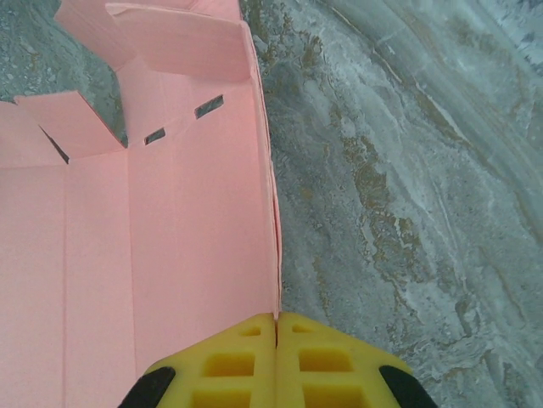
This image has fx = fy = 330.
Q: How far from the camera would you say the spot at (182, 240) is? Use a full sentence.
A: The z-distance from the camera to the spot at (182, 240) is 15.0 cm.
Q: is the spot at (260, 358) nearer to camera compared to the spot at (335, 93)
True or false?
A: True
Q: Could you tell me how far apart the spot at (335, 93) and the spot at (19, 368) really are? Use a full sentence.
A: Measured point to point, the spot at (335, 93) and the spot at (19, 368) are 26.6 cm apart.
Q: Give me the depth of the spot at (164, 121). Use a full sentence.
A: The scene depth at the spot at (164, 121) is 16.6 cm.
